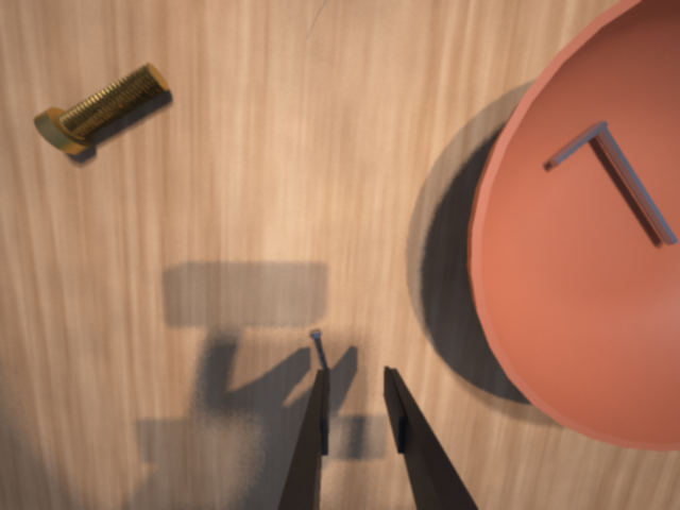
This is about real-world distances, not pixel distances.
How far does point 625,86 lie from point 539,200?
0.046 m

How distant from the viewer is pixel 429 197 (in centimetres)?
11.9

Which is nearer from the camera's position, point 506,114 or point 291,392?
point 506,114

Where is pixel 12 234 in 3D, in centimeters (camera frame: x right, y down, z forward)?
(-14.3, -0.9, 12.0)

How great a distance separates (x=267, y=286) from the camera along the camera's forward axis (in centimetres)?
12.5

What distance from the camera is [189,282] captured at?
12.4 cm

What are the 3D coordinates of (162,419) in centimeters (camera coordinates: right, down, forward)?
(-8.8, 8.1, 13.6)

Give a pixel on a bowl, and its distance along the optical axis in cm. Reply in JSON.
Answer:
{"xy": [589, 234], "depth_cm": 11.8}

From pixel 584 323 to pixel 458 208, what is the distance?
0.078 m

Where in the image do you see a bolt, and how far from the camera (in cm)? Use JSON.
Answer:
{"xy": [319, 345], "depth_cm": 12.5}

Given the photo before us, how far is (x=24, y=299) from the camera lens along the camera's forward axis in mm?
124

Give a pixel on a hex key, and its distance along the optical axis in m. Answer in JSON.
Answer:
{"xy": [624, 172], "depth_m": 0.109}

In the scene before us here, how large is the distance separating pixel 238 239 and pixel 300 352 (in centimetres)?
6.0

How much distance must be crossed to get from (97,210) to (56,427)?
0.112 meters

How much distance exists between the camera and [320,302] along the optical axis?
12.6 centimetres

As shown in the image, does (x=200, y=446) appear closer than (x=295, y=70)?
No

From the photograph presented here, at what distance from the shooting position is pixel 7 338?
0.128 meters

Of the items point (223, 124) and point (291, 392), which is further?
point (291, 392)

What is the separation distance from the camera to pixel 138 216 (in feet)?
0.390

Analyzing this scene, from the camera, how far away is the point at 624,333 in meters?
0.121
